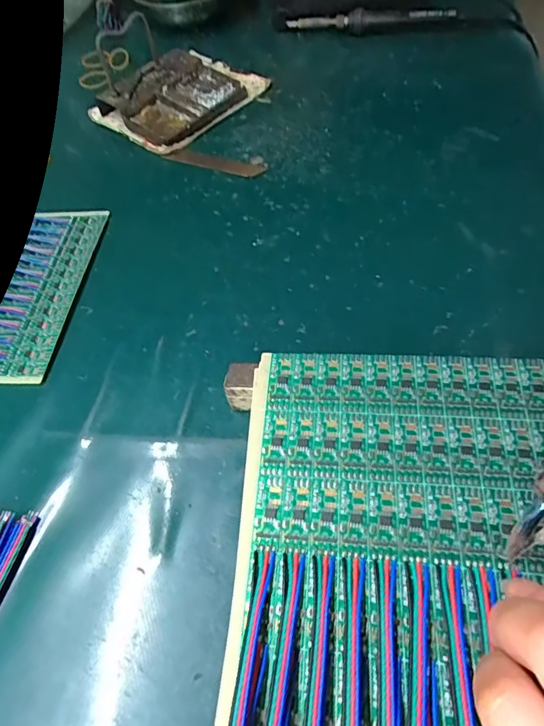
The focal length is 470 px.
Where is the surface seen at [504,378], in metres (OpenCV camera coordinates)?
(0.110, 0.007, 0.222)

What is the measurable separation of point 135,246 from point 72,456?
0.585 ft

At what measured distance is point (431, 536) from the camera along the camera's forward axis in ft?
0.619

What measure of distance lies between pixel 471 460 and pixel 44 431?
23.9 cm

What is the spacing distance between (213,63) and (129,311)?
34.5 cm

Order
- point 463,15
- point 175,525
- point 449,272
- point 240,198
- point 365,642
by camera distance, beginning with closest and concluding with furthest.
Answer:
point 365,642 → point 175,525 → point 449,272 → point 240,198 → point 463,15

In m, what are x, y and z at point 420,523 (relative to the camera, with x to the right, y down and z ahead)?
(0.061, 0.066, 0.192)

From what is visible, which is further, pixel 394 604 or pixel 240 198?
pixel 240 198

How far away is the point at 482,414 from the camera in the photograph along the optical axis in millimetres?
214

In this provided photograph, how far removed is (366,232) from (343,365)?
0.533ft

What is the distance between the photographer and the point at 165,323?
1.066ft

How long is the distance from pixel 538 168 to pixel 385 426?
0.291m

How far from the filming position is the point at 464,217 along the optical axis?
0.356 metres

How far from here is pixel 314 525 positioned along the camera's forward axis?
195 millimetres

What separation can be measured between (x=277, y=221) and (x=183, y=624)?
28.5 centimetres

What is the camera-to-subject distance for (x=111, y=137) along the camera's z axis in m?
0.454

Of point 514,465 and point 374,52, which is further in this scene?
point 374,52

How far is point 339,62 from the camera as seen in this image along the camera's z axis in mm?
513

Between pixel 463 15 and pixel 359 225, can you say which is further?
pixel 463 15

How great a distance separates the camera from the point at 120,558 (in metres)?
0.240

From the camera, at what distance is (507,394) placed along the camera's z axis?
218mm

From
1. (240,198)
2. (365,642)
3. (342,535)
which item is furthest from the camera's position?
(240,198)

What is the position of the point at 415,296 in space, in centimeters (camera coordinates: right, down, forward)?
(9.8, -4.5, 32.0)
